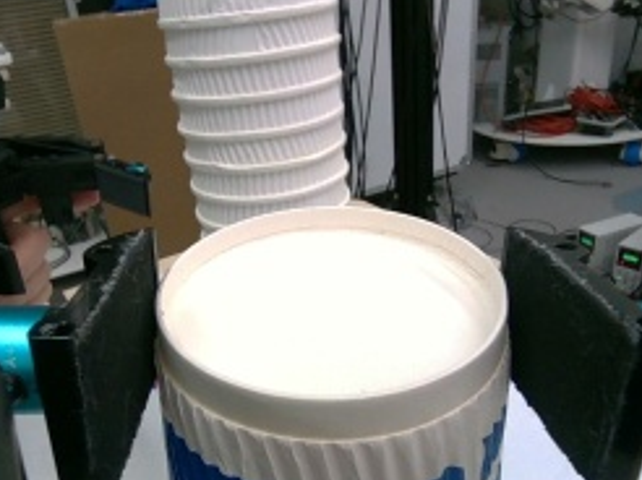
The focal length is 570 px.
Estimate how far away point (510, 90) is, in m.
2.940
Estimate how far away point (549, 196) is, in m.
2.403
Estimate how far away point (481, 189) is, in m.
2.569
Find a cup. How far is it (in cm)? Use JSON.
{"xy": [332, 306], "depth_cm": 9.4}
